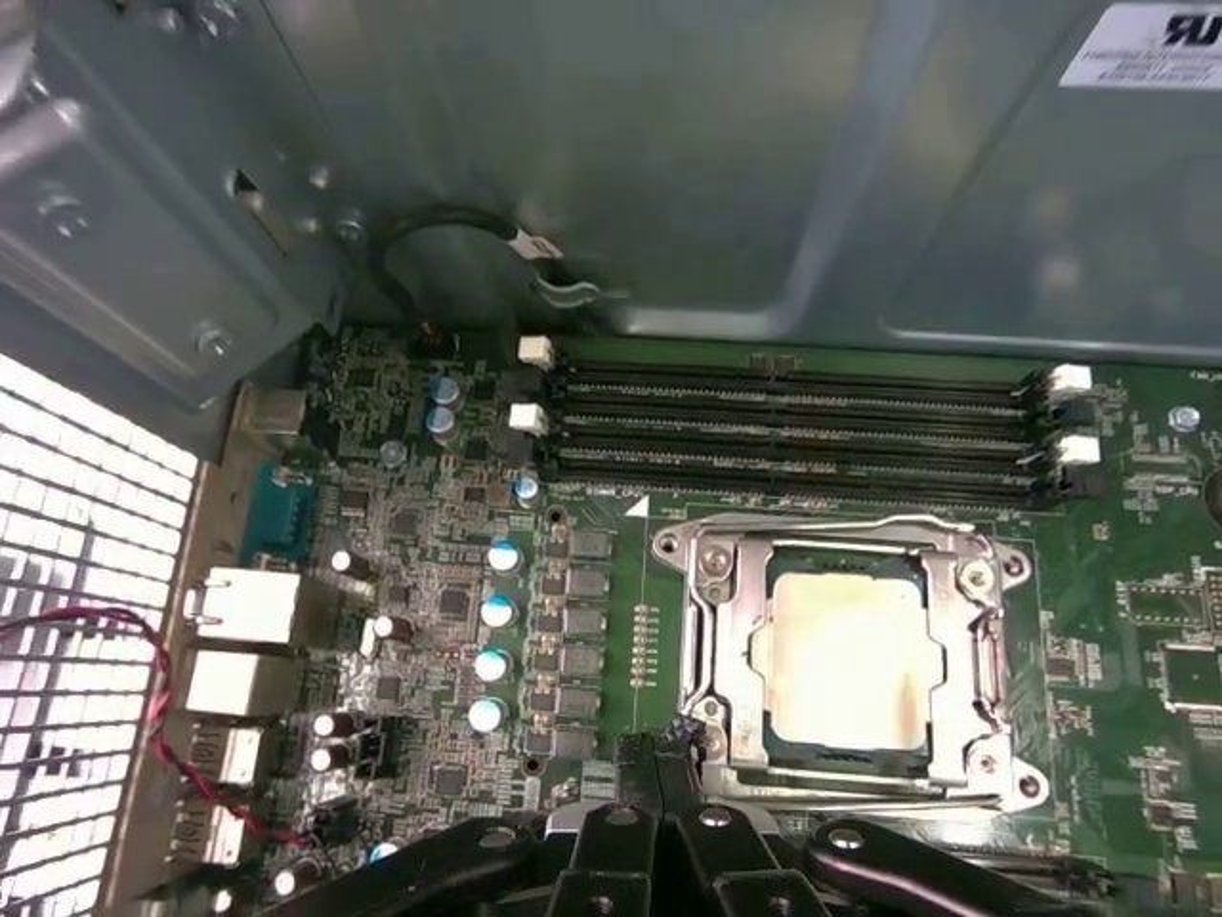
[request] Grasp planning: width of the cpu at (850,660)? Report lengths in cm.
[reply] Around 5.0 centimeters, I'd say.
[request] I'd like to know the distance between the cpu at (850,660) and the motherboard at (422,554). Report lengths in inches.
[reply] The distance is about 4.7 inches.
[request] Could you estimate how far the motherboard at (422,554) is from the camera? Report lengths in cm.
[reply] About 21.5 centimeters from the camera.
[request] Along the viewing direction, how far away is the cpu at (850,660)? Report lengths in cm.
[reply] The camera is 19.5 centimeters from the cpu at (850,660).
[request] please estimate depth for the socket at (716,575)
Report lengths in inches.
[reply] I'd say 8.1 inches.
